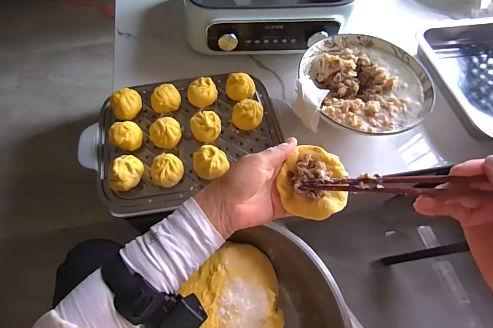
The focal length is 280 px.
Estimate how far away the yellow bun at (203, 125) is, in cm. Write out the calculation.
Opposite edges: (205, 110), (205, 143)
Physical size ≈ 5.5 cm
Apparent size = 143 − 110 = 33 px
Depth = focal length × physical size / apparent size = 280 × 5.5 / 33 = 46.7 cm
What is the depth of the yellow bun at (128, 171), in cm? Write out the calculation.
Opposite edges: (126, 154), (126, 191)
Physical size ≈ 5.8 cm
Apparent size = 191 − 154 = 37 px
Depth = focal length × physical size / apparent size = 280 × 5.8 / 37 = 43.9 cm
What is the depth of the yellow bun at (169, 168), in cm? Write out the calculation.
Opposite edges: (167, 153), (167, 188)
Physical size ≈ 5.5 cm
Apparent size = 188 − 153 = 35 px
Depth = focal length × physical size / apparent size = 280 × 5.5 / 35 = 44.0 cm
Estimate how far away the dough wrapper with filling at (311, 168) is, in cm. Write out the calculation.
Opposite edges: (312, 145), (312, 220)
Physical size ≈ 8.7 cm
Apparent size = 220 − 145 = 75 px
Depth = focal length × physical size / apparent size = 280 × 8.7 / 75 = 32.5 cm
